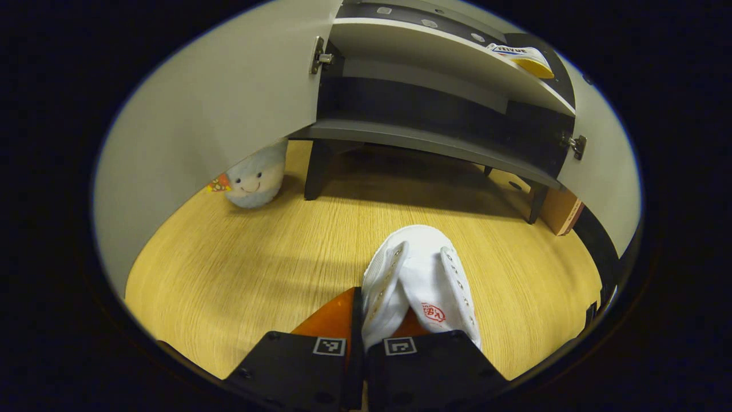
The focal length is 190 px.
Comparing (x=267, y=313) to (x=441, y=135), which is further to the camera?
(x=441, y=135)

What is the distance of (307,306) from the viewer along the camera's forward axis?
5.86 inches

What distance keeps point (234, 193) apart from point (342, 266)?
18.8 cm

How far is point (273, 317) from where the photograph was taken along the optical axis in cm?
13.2

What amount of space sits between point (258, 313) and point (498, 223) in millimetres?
406

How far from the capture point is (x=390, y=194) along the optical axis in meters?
0.317

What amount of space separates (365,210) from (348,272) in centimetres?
11.6

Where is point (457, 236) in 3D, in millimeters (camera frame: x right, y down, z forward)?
(141, 45, 251)

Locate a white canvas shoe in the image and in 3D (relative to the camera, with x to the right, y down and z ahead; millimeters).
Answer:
(421, 280), at (41, 58, 119)

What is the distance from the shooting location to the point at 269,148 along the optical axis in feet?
0.660

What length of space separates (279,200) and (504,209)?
459mm

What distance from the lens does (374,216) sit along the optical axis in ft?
0.872

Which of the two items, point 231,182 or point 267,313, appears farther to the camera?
point 231,182

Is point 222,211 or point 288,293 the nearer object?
point 288,293

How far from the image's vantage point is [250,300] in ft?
0.458

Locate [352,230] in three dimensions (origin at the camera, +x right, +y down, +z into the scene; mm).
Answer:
(-15, 31, 239)

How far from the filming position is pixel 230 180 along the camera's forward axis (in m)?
0.194

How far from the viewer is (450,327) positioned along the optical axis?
0.077 meters
